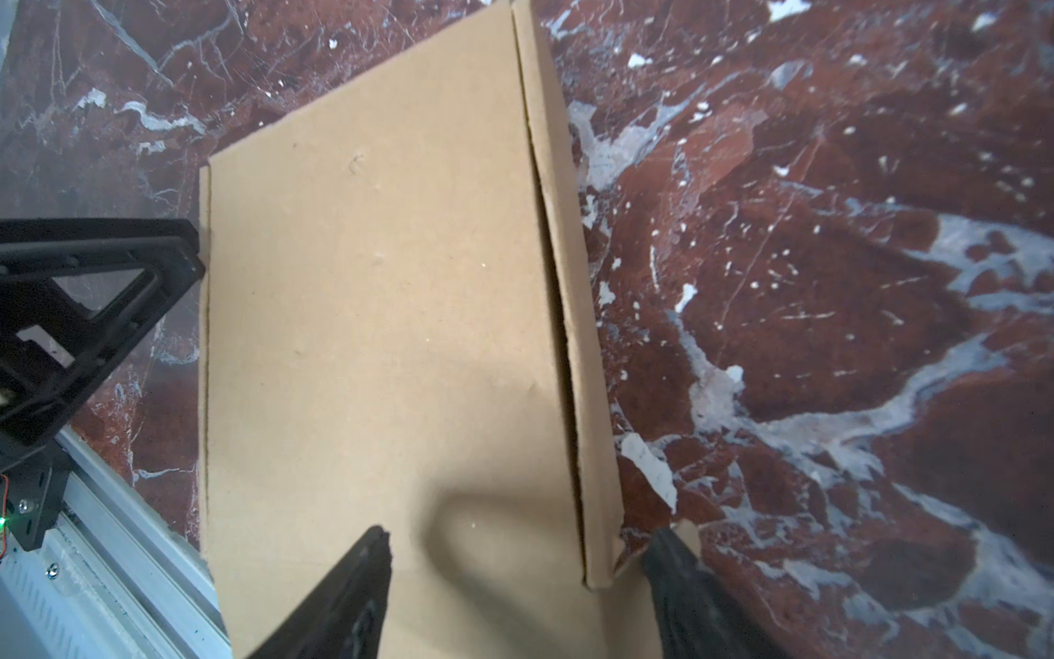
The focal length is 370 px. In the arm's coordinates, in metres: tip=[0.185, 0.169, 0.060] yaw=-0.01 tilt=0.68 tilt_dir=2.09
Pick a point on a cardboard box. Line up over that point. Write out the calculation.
Cardboard box: pixel (404, 396)
Spot straight below the gripper: (523, 535)
Error right in the image ≈ -0.038 m
Error up in the image ≈ 0.034 m
Image right, in the arm's axes = (cos(yaw), sin(yaw)) = (cos(-0.01), sin(-0.01)) = (1.000, -0.010)
Image up, in the arm's axes = (-sin(yaw), cos(yaw)) = (0.010, 1.000)
Move = error right × image right + error up × image up = -0.038 × (1.000, -0.010) + 0.034 × (0.010, 1.000) = (-0.038, 0.034) m
New position = tip + move = (0.185, 0.169) + (-0.038, 0.034) = (0.147, 0.203) m
Length of the move = √((-0.038)² + 0.034²) = 0.051 m
Lined up to begin with (within 0.02 m)? 0.051 ≥ 0.02, so no
